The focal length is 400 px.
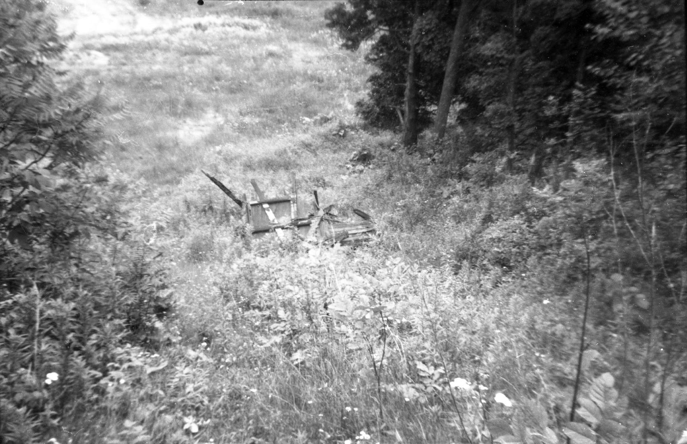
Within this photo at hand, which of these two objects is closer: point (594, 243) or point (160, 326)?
point (594, 243)

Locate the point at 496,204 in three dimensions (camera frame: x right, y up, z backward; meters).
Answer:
(3.00, 0.34, -7.83)

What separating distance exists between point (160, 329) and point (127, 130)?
57.2ft

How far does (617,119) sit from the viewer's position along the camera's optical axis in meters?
4.52

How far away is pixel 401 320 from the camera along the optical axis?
3.66m

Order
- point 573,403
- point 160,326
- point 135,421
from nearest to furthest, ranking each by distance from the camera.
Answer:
point 573,403 → point 135,421 → point 160,326

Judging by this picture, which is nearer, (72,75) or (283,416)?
(283,416)

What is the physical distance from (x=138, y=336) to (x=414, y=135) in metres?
13.6

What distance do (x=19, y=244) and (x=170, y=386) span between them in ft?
5.23

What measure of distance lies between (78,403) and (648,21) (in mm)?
5228

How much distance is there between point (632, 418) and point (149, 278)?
4.34m

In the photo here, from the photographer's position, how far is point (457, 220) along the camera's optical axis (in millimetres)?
8445

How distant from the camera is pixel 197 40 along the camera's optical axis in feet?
94.9

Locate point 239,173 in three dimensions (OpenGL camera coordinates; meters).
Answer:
(-4.10, 1.91, -15.81)

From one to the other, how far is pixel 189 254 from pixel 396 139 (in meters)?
11.6

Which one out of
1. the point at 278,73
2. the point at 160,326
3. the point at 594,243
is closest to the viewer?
the point at 594,243

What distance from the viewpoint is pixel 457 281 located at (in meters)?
5.29

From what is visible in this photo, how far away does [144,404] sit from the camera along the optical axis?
2816 mm

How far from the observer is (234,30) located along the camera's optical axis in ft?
98.0

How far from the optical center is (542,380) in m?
2.23

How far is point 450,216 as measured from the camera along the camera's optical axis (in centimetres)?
865

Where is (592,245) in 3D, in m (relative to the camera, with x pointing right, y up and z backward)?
(2.04, -0.19, -3.29)
